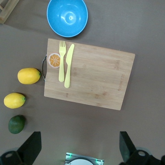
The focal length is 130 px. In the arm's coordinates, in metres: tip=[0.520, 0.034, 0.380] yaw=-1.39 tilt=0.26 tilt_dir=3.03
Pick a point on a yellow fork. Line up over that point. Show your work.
Yellow fork: pixel (61, 62)
Where the gripper would land: (93, 68)
Offset right in the picture ≈ -0.120 m
Offset up in the picture ≈ 0.026 m
Picture right, in the arm's axes = (cos(yaw), sin(yaw)) = (cos(-1.39), sin(-1.39)) = (0.180, -0.984)
Picture up, in the arm's axes = (-sin(yaw), cos(yaw)) = (0.984, 0.180)
Move = offset right * picture right + offset up * picture up = -0.120 * (0.180, -0.984) + 0.026 * (0.984, 0.180) = (0.004, 0.123) m
New position = tip + move = (0.520, 0.034) + (0.004, 0.123) = (0.524, 0.157) m
Distance to move = sqrt(0.004^2 + 0.123^2) = 0.123 m
Already lined up (within 0.02 m)? 0.123 >= 0.02, so no
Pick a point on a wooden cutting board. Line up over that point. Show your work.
Wooden cutting board: pixel (91, 79)
Where the gripper would land: (93, 68)
Offset right in the picture ≈ -0.008 m
Offset up in the picture ≈ -0.044 m
Picture right, in the arm's axes = (cos(yaw), sin(yaw)) = (cos(-1.39), sin(-1.39)) = (0.180, -0.984)
Picture up, in the arm's axes = (-sin(yaw), cos(yaw)) = (0.984, 0.180)
Move = offset right * picture right + offset up * picture up = -0.008 * (0.180, -0.984) + (-0.044) * (0.984, 0.180) = (-0.045, 0.000) m
New position = tip + move = (0.520, 0.034) + (-0.045, 0.000) = (0.475, 0.034) m
Distance to move = sqrt((-0.045)^2 + 0.000^2) = 0.045 m
Already lined up (within 0.02 m)? 0.045 >= 0.02, so no
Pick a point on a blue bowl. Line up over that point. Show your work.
Blue bowl: pixel (67, 17)
Where the gripper would land: (93, 68)
Offset right in the picture ≈ -0.091 m
Offset up in the picture ≈ 0.182 m
Picture right, in the arm's axes = (cos(yaw), sin(yaw)) = (cos(-1.39), sin(-1.39)) = (0.180, -0.984)
Picture up, in the arm's axes = (-sin(yaw), cos(yaw)) = (0.984, 0.180)
Move = offset right * picture right + offset up * picture up = -0.091 * (0.180, -0.984) + 0.182 * (0.984, 0.180) = (0.163, 0.122) m
New position = tip + move = (0.520, 0.034) + (0.163, 0.122) = (0.683, 0.156) m
Distance to move = sqrt(0.163^2 + 0.122^2) = 0.204 m
Already lined up (within 0.02 m)? 0.204 >= 0.02, so no
